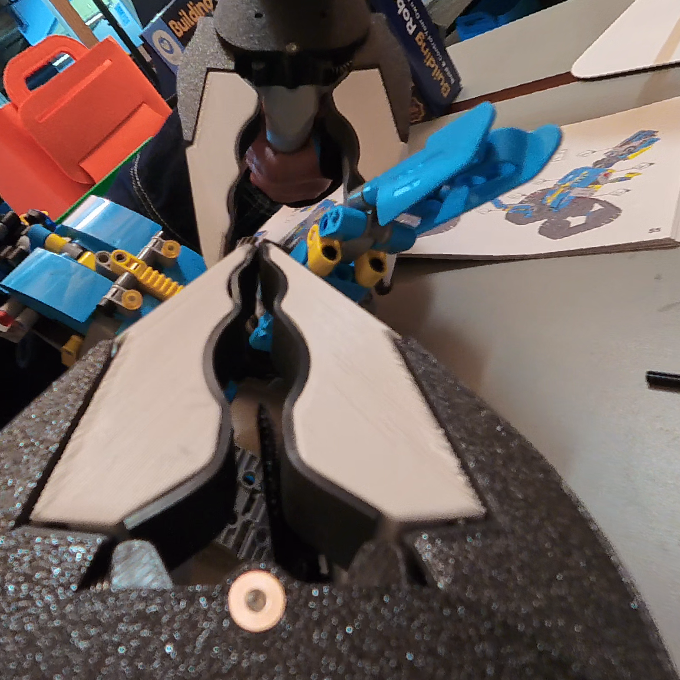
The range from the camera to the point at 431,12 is 2509 mm.
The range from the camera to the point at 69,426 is 72 mm.
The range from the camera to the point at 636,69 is 337 mm.
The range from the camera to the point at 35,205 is 784 mm.
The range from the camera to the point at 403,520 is 68 mm.
